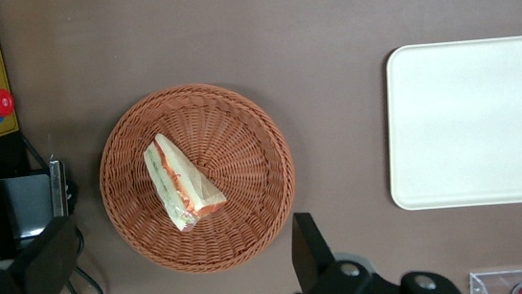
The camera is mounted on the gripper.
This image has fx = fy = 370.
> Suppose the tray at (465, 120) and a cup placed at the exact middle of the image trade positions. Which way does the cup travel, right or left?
right
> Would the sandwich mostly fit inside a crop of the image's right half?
no
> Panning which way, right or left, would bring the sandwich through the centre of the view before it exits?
left
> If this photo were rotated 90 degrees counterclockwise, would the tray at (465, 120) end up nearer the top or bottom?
top
